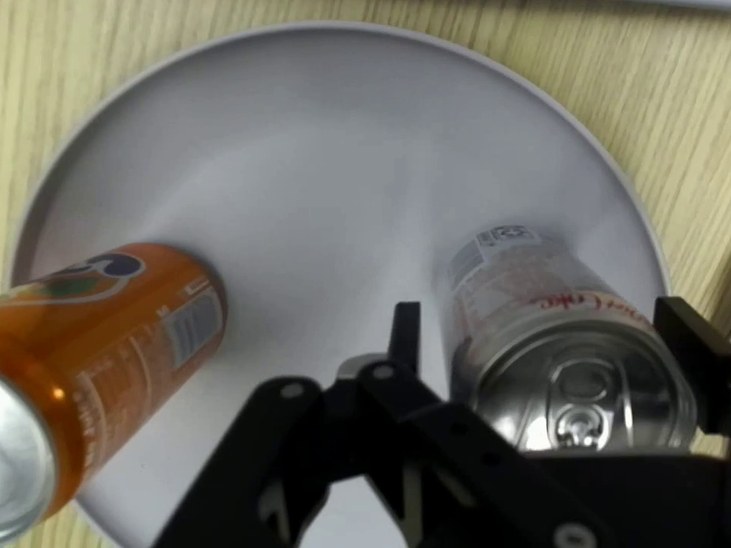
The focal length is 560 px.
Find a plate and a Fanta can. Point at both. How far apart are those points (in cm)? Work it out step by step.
Plate: pixel (339, 153), depth ~ 21.2 cm
Fanta can: pixel (104, 358), depth ~ 15.0 cm
Difference across the image ~ 8.6 cm
Depth difference = 21.2 - 15.0 = 6.2 cm
Distance = sqrt(difference across the image**2 + depth difference**2) = sqrt(8.6**2 + 6.2**2) = 10.6 cm
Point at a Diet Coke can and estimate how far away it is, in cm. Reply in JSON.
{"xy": [553, 336], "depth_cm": 12.9}
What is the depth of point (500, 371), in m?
0.130
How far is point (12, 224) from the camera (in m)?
0.222
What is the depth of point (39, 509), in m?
0.134
